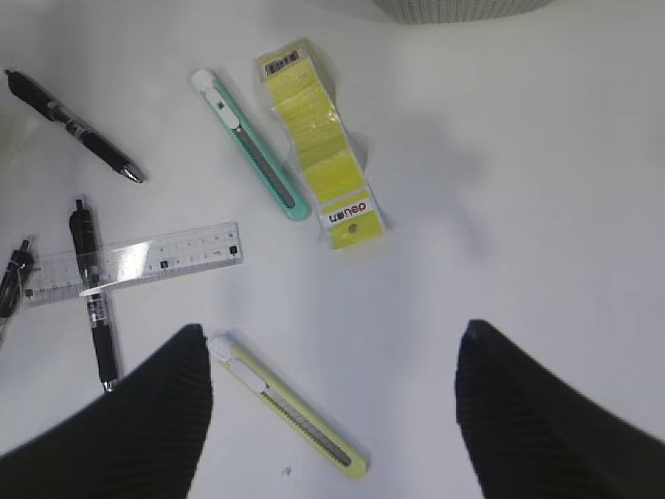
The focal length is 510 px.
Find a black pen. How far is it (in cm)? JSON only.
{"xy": [24, 87], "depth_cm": 38.8}
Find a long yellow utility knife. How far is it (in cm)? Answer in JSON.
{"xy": [224, 348], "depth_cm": 33.9}
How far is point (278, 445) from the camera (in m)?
0.338
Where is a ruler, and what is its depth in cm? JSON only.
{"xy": [197, 250], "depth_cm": 35.9}
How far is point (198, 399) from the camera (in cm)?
11.0
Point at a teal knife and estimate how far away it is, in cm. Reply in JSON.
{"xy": [268, 168], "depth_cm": 34.8}
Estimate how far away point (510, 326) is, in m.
0.317
